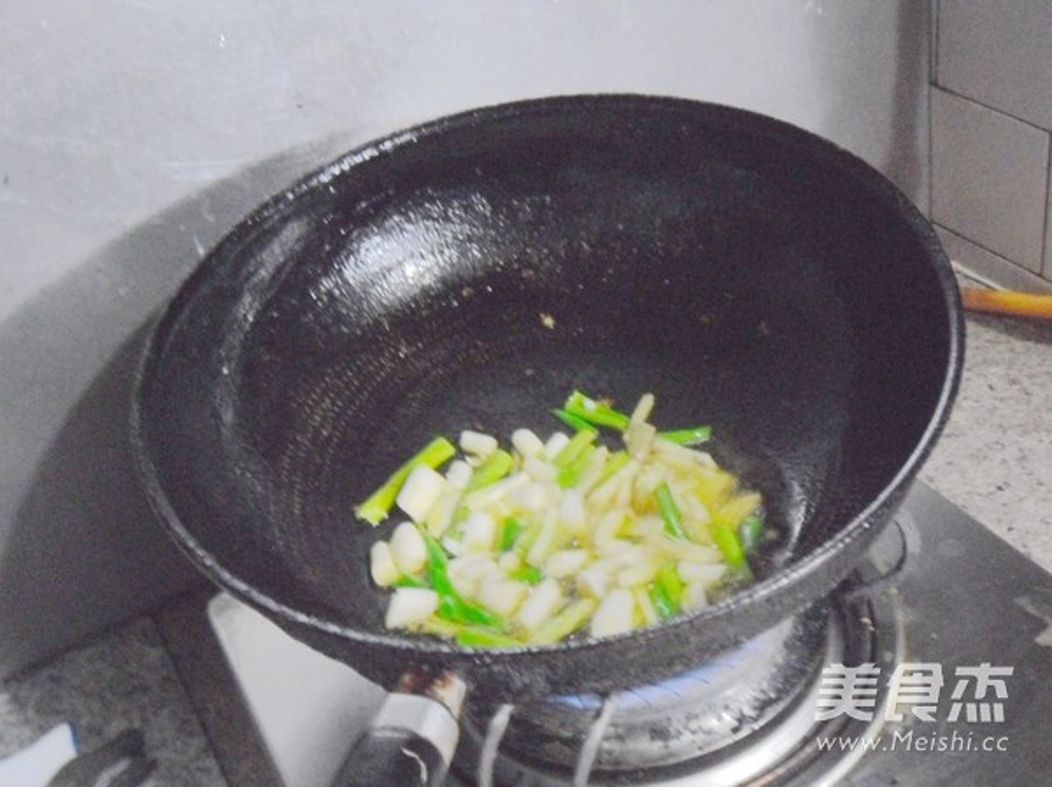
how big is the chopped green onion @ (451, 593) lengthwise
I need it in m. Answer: It's about 0.044 m long.
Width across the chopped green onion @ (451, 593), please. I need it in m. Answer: About 0.008 m, judging by the image.
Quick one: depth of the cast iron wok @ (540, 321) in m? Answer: That's 0.809 m.
